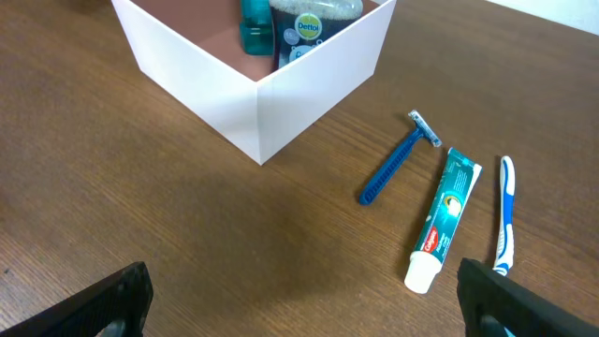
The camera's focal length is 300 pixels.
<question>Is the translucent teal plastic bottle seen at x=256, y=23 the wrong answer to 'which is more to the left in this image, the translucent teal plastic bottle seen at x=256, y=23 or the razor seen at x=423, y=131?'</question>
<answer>no</answer>
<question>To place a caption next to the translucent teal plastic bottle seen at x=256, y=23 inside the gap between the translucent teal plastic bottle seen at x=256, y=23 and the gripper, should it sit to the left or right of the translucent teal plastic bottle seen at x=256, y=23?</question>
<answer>right</answer>
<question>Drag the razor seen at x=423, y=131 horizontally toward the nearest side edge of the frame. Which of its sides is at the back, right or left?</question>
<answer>left</answer>
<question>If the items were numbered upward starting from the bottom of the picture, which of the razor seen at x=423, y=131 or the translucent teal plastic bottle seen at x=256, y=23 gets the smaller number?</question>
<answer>the razor</answer>
